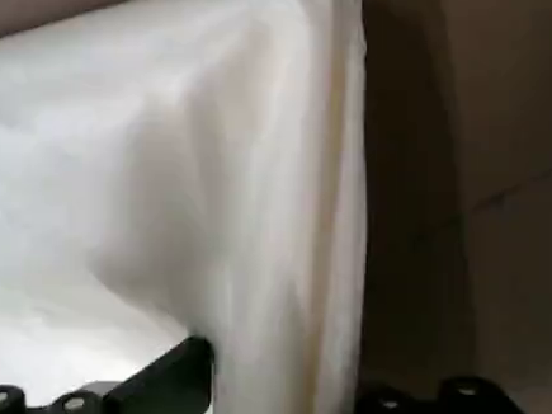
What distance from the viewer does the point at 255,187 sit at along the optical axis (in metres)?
0.11

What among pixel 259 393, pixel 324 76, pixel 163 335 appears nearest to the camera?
pixel 324 76

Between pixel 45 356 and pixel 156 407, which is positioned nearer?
pixel 156 407

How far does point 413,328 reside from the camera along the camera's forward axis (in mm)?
134

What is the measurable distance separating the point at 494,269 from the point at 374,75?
5.6 centimetres

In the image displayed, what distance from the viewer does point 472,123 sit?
0.11 meters

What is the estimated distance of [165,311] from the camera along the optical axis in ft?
0.46

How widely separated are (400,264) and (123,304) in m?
0.08

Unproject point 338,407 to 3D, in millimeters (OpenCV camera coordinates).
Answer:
(13, 42, 106)

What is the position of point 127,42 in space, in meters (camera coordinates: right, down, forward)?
(-0.034, -0.038, 0.110)

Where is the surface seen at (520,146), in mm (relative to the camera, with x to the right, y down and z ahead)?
(53, -13, 107)

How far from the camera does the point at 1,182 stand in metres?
0.13

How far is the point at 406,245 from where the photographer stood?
0.405 ft

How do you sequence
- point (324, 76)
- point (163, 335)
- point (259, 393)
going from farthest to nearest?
point (163, 335)
point (259, 393)
point (324, 76)

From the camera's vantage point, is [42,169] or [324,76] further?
[42,169]

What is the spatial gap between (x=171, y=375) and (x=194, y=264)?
1.09 inches

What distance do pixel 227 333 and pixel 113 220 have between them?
0.04 m

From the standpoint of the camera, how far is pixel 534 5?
0.310ft

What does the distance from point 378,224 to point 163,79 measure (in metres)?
0.06

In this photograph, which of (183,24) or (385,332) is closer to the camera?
(183,24)

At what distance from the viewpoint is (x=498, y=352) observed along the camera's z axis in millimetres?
132

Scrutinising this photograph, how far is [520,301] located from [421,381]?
0.04 m

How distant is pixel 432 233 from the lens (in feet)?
0.40
